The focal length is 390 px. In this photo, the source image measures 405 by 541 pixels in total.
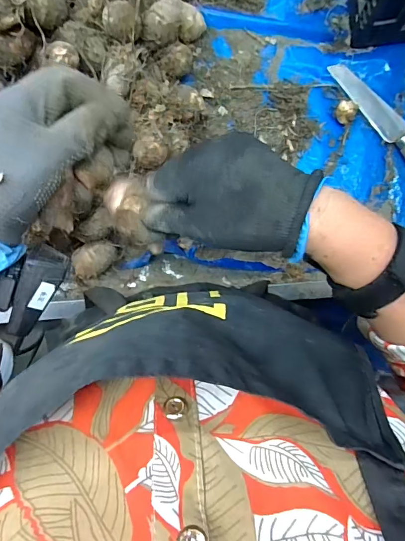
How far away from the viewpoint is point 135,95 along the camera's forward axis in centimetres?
39.8

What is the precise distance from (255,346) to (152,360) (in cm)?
7.2

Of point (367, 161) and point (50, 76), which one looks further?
point (367, 161)

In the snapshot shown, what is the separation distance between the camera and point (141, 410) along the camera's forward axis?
0.201 meters

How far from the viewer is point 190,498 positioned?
0.165 m

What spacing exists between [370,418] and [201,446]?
88mm

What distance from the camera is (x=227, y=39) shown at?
445 mm

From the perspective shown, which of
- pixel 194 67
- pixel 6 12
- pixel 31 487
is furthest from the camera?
pixel 194 67

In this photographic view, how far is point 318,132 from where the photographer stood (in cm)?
45.4

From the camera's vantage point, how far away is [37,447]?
0.188 m

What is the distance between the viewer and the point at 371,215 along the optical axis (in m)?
0.257

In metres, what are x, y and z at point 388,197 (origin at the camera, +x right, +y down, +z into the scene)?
(0.222, -0.088, 0.468)

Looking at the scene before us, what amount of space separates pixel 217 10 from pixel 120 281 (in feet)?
1.060

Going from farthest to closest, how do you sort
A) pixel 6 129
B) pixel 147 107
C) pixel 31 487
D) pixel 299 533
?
pixel 147 107
pixel 6 129
pixel 31 487
pixel 299 533

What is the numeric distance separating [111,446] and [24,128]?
19.1cm

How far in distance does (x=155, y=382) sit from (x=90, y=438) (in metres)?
0.044

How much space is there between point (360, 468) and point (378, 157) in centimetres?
38.6

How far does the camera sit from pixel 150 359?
0.557 ft

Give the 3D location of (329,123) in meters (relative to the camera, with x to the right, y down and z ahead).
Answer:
(0.147, -0.169, 0.453)

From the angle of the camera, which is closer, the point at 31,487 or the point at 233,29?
the point at 31,487

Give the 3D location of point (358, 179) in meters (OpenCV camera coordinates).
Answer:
(0.184, -0.107, 0.464)

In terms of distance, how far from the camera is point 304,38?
1.457 feet

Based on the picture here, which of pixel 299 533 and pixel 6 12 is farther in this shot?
pixel 6 12
